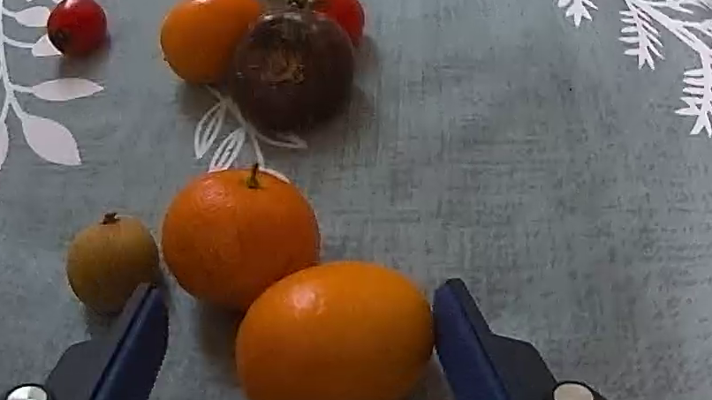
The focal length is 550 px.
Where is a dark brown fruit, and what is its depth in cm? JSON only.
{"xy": [292, 69], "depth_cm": 17.6}
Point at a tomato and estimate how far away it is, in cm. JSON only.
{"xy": [76, 25], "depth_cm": 23.3}
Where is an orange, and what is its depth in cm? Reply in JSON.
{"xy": [337, 343], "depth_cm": 10.3}
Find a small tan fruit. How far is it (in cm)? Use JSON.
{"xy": [116, 252], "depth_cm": 14.2}
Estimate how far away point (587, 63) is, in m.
0.181
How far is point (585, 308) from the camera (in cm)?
12.5
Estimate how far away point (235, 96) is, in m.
0.186
